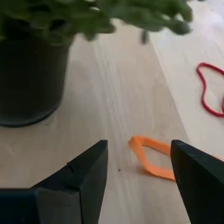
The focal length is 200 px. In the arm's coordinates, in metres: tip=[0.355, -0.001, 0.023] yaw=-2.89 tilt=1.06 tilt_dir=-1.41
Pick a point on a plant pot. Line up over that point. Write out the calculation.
Plant pot: pixel (0, 68)
Going straight down, the gripper lands at: (127, 172)
Gap right in the image ≈ -0.070 m
Gap up in the image ≈ 0.019 m
Image right, in the arm's axes = (cos(yaw), sin(yaw)) = (cos(-2.89), sin(-2.89)) = (-0.969, -0.249)
Image up, in the arm's axes = (-sin(yaw), cos(yaw)) = (0.249, -0.969)
Move = gap right × image right + gap up × image up = -0.070 × (-0.969, -0.249) + 0.019 × (0.249, -0.969) = (0.073, -0.001) m
Target = tip + move = (0.355, -0.001) + (0.073, -0.001) = (0.428, -0.002) m
Distance to move = √(0.073² + (-0.001)²) = 0.073 m
Lined up to begin with (within 0.02 m)? 0.073 ≥ 0.02, so no
